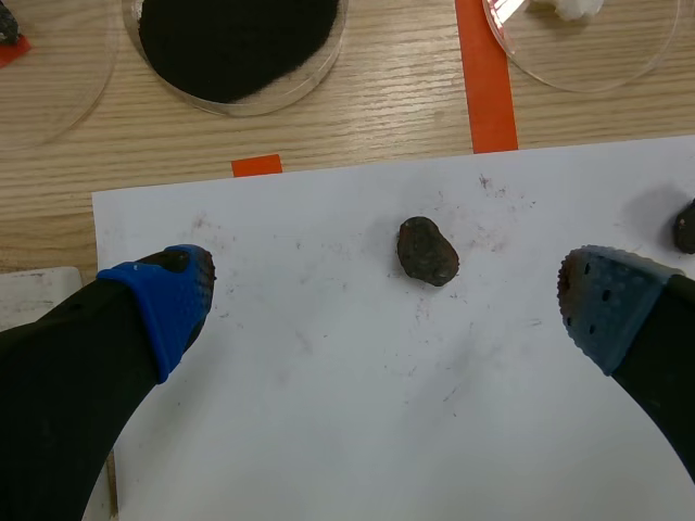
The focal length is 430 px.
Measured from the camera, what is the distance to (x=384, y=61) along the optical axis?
0.18 metres

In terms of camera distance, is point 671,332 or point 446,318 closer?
point 671,332

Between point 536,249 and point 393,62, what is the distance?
10.2 cm

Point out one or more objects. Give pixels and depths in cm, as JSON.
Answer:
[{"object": "mineral", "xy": [427, 251], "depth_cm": 15.5}, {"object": "white paper", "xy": [326, 414], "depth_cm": 17.5}]

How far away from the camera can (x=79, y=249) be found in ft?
0.57

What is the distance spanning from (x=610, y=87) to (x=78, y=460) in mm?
230

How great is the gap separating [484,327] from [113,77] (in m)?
0.19

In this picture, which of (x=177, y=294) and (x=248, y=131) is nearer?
(x=177, y=294)

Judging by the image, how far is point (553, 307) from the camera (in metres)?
0.18

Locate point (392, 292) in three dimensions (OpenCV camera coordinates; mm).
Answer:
(17, 10, 179)

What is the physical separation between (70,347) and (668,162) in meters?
0.23

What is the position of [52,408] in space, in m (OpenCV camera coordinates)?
(-0.045, 0.021, 0.063)

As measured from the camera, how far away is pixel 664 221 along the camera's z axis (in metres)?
0.19

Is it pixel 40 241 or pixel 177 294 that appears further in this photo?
pixel 40 241

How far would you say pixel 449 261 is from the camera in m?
0.16

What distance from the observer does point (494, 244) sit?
7.18 inches

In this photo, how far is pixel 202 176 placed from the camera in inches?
6.98

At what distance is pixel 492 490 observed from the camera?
0.18 metres
